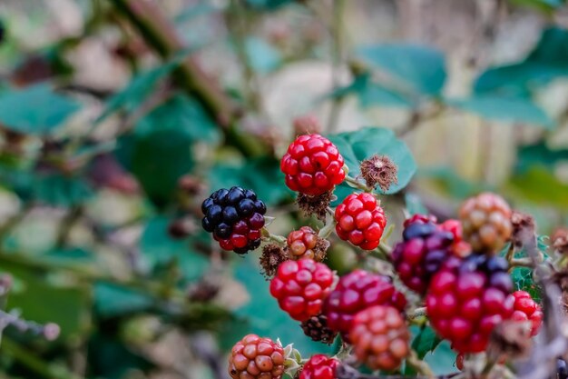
viewer distance to the unripe red blackberry at (470, 300) (centimetres):
21.3
nearer item, the spot at (447, 251) vs the spot at (353, 235):
spot at (447, 251)
viewer distance to the spot at (474, 269) (centimetres):
21.6
distance the spot at (474, 269) to the unripe red blackberry at (470, 300) (centimetres):
0.7
